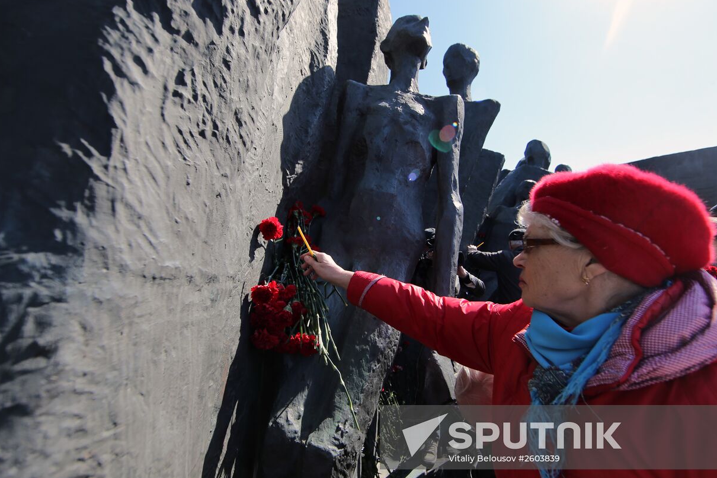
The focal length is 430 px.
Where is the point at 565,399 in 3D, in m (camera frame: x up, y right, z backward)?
(-0.41, 0.53, -1.10)

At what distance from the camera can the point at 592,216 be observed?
3.78ft

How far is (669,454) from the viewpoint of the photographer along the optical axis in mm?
929

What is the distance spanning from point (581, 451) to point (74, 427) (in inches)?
47.8

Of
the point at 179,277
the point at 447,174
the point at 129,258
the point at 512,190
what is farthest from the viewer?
the point at 512,190

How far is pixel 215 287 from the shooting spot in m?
1.66

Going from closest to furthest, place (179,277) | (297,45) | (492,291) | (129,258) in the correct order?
(129,258), (179,277), (297,45), (492,291)

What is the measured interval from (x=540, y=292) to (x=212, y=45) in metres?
1.35

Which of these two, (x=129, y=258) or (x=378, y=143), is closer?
(x=129, y=258)

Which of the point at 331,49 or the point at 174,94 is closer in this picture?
the point at 174,94

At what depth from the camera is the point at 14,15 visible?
1091mm

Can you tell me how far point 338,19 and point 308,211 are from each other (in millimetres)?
2153

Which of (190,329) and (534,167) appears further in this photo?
(534,167)

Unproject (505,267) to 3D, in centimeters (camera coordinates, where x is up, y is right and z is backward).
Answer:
(-26, 136, -399)

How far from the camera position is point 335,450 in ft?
6.68

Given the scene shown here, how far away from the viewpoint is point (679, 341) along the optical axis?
979 millimetres

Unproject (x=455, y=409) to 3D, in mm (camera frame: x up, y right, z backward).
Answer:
(-1384, 785, -3458)

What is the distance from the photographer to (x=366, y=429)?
2433 mm

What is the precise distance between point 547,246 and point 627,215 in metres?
0.23

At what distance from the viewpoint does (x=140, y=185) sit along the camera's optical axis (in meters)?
1.19

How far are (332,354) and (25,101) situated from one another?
1865 millimetres

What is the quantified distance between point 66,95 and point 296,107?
1.72 m

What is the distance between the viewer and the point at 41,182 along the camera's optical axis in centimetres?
100
